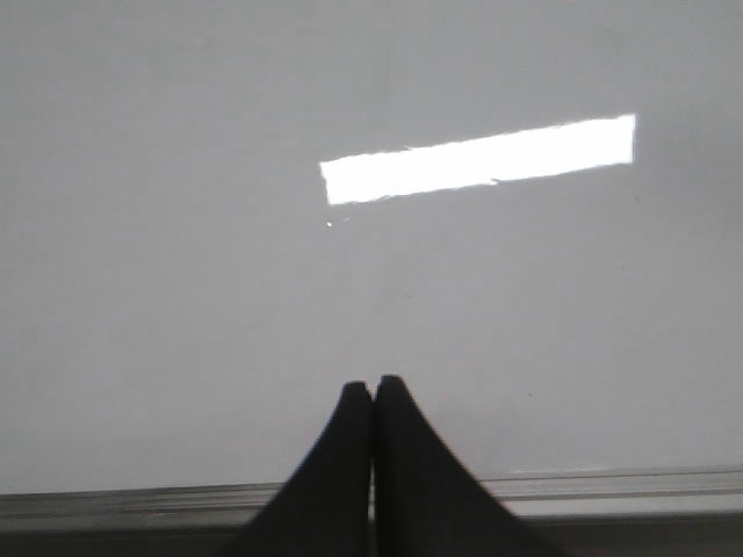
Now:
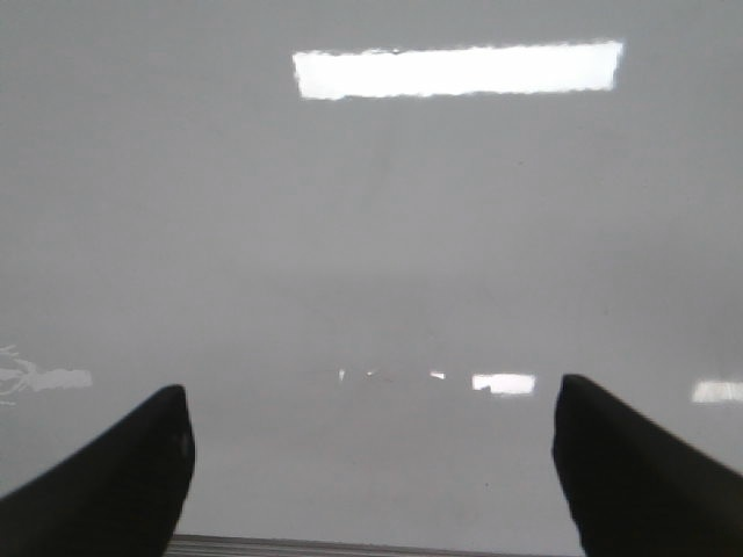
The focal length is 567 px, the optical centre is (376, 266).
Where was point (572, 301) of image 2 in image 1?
[599, 190]
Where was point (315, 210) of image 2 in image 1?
[319, 141]
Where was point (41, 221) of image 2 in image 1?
[55, 187]
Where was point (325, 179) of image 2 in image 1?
[328, 111]
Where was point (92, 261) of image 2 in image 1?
[102, 217]
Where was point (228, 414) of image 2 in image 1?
[239, 351]
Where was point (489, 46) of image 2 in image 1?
out of view
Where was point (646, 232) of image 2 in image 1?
[666, 114]
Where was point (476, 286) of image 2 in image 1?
[492, 189]
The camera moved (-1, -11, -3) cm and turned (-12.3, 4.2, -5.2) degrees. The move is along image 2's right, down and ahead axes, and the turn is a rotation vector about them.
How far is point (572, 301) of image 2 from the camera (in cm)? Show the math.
In image 1: (599, 190)
Lens distortion: small
Corrected for the turn = (599, 190) rotated by (12.3, -4.2, 5.2) degrees = (573, 84)
Disparity in y = 84 - 301 = -217 px
Pixels from centre = 84 - 266 = -182 px
Depth = (focal length * move down - pixels from centre * move ahead) / disparity = (567 * (-11) - (-182) * (-3)) / (-217) = (-6237 - 546) / (-217) = -6783 / (-217) = 31.3 cm
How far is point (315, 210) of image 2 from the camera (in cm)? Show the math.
In image 1: (319, 141)
Lens distortion: small
Corrected for the turn = (319, 141) rotated by (12.3, -4.2, 5.2) degrees = (289, -4)
Disparity in y = -4 - 210 = -214 px
Pixels from centre = -4 - 266 = -270 px
Depth = (focal length * move down - pixels from centre * move ahead) / disparity = (567 * (-11) - (-270) * (-3)) / (-214) = (-6237 - 810) / (-214) = -7047 / (-214) = 32.9 cm
